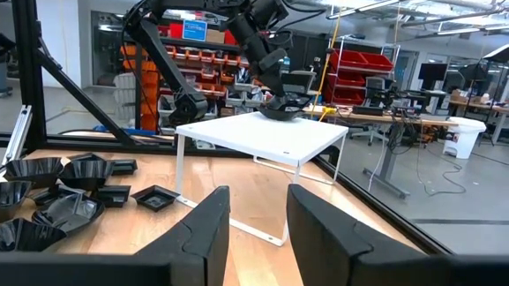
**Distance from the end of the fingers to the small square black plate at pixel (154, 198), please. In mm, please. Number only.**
428

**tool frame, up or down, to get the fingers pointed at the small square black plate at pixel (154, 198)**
down

